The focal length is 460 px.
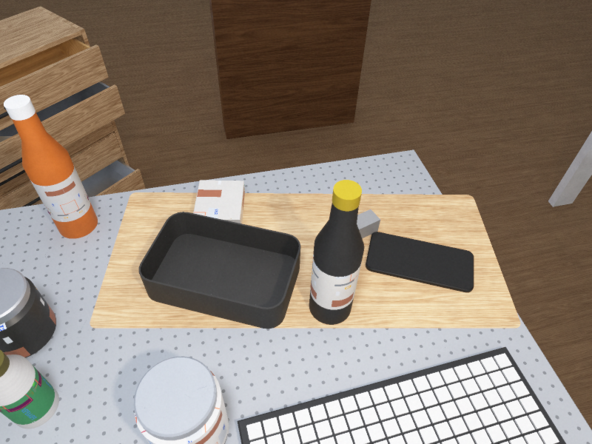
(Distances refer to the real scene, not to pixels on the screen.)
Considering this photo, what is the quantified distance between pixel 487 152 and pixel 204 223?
72.73 inches

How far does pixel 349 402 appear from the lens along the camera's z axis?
1.799ft

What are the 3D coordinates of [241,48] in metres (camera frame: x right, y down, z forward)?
(-0.222, -0.708, 1.881)

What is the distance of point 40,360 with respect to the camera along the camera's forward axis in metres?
0.592

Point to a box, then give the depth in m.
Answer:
[220,200], 0.746 m

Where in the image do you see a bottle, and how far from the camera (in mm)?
(337, 257), 526 mm

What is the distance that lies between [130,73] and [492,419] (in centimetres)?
256.1

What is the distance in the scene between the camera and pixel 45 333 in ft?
1.943

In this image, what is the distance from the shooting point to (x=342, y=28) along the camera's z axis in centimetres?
192.2

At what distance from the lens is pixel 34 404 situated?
509 millimetres

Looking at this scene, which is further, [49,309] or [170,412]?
[49,309]

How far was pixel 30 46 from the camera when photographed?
4.690ft

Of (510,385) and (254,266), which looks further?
(254,266)

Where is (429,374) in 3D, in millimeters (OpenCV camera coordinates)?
(167, 190, 577)

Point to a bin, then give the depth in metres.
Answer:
[222, 268], 0.688 metres

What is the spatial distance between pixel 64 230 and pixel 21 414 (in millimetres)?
291

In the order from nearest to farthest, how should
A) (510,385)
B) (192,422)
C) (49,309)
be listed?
(192,422)
(510,385)
(49,309)

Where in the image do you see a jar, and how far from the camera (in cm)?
[180,404], 44.4 cm

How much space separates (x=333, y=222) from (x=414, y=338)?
23.0cm

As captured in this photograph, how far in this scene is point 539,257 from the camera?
1.773 metres

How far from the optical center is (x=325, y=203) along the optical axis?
788 mm
